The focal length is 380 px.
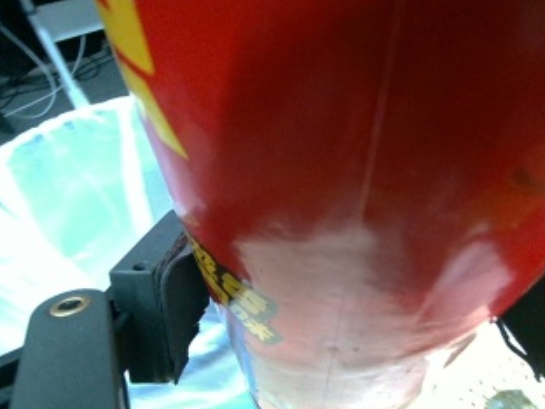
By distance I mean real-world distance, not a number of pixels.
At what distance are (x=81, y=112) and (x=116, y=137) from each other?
3.1cm

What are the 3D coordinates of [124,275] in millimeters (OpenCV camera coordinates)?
(-27, 13, 74)

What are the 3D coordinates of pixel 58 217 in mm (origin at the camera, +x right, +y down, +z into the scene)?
(-167, 10, 315)

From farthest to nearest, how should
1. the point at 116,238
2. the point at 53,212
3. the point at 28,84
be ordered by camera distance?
1. the point at 28,84
2. the point at 116,238
3. the point at 53,212

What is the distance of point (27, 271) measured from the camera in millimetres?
284

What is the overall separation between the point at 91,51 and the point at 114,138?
84.67 inches

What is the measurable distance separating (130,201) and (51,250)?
0.072 metres

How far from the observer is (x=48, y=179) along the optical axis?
0.308 meters

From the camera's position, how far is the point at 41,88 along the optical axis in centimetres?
202.1

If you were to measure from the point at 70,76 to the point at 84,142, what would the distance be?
1.840 metres

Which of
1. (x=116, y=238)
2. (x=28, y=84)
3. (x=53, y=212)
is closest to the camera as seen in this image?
(x=53, y=212)

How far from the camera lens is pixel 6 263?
27.2 cm

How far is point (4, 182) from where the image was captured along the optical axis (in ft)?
0.936

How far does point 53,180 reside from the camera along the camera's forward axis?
0.311 meters

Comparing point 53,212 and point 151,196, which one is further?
point 151,196

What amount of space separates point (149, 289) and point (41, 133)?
0.287 meters

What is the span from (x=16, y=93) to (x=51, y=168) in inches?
81.74

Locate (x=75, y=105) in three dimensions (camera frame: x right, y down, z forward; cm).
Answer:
(-90.8, -46.0, 186.3)

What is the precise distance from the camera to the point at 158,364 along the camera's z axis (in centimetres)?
7.9

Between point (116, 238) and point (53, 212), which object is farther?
point (116, 238)

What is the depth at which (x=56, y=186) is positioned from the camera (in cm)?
31.3

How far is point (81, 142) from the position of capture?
32.3 centimetres
